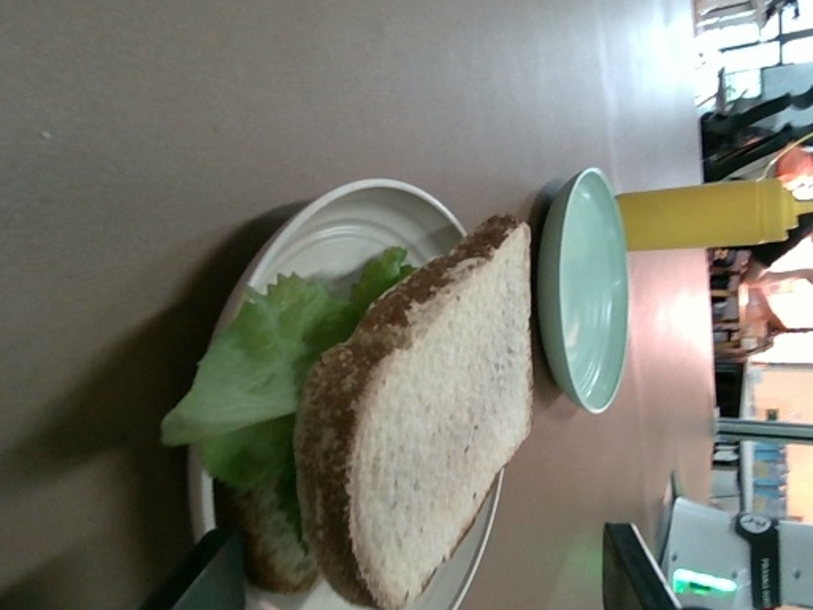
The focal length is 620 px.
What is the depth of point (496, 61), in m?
0.41
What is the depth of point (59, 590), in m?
0.16
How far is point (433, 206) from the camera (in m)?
0.28
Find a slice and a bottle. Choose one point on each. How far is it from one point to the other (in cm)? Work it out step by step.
Slice: at (417, 407), depth ≈ 19.3 cm
Bottle: at (748, 213), depth ≈ 59.4 cm
Offset in the image plane ≈ 31.5 cm
Depth offset = 59.4 − 19.3 = 40.1 cm
Straight-line distance = √(offset in the image plane² + depth offset²) = √(31.5² + 40.1²) = 51.0 cm
